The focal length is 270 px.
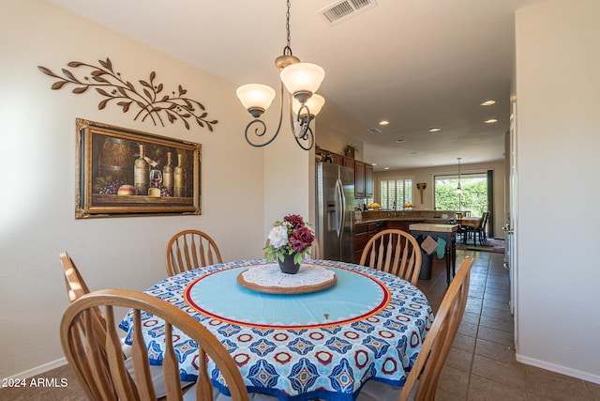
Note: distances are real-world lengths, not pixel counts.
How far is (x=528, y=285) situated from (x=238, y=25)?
9.62ft

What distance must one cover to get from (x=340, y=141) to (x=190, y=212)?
11.4 ft

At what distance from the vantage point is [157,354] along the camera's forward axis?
84 cm

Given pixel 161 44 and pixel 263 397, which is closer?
pixel 263 397

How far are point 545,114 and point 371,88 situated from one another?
1.80 meters

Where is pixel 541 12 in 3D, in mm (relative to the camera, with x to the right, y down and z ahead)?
(1703, -1322, 1882)

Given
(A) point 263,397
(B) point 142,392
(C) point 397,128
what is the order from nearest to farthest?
(B) point 142,392 < (A) point 263,397 < (C) point 397,128

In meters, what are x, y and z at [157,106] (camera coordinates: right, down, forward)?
(-1.31, -0.86, 2.45)

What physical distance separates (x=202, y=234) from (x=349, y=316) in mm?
1521

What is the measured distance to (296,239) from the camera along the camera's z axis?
4.61 feet

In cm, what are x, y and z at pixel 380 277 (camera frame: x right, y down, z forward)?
(47, 45, 155)

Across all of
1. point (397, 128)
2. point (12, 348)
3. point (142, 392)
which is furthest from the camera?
point (397, 128)

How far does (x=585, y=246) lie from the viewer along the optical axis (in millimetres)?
1760

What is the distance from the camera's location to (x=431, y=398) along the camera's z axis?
2.96ft

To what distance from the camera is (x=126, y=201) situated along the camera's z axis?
2.21 m

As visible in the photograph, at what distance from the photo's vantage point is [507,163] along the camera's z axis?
4898 mm

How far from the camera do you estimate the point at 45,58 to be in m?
1.85

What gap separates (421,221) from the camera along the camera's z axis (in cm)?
608

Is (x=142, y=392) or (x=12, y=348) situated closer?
(x=142, y=392)

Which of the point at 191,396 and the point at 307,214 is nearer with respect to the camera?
the point at 191,396

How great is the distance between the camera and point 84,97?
6.63ft

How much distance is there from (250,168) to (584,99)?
300 centimetres

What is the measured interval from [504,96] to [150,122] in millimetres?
4202
